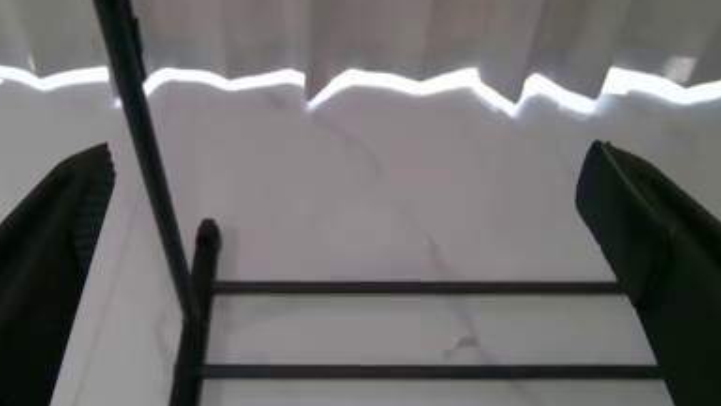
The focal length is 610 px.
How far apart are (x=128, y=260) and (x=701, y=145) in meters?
1.121

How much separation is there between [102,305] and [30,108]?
0.568m

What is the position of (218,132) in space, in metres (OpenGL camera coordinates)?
(-0.290, 0.143, -1.217)

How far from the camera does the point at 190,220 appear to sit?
3.434 ft

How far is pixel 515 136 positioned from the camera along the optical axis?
4.141 ft

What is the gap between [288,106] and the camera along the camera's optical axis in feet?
4.224

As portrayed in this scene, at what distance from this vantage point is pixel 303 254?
101.9 cm

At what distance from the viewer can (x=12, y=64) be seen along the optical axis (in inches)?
50.09

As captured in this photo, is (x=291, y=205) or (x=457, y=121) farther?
(x=457, y=121)

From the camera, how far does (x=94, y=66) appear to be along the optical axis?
1.240 metres

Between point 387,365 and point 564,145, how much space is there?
622mm

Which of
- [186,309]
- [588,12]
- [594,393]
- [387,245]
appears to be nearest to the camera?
[186,309]

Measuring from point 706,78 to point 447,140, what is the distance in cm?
58.7

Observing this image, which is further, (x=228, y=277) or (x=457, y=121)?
(x=457, y=121)

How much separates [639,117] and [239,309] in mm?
930

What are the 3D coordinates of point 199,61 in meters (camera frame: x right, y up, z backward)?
(-0.353, 0.311, -1.298)

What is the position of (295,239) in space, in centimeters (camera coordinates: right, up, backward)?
(-11.2, -6.3, -104.1)

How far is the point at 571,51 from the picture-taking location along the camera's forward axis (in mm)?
1286

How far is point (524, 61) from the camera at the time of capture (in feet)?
4.094

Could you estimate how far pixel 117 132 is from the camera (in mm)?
1164

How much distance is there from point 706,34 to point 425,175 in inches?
25.65

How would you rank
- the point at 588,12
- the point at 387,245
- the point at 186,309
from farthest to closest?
1. the point at 588,12
2. the point at 387,245
3. the point at 186,309

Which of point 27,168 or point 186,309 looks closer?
point 186,309
